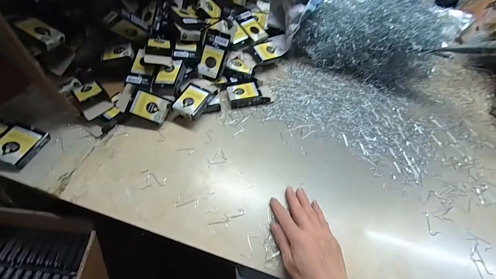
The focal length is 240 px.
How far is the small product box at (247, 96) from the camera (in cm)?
52.5
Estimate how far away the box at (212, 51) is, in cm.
52.3
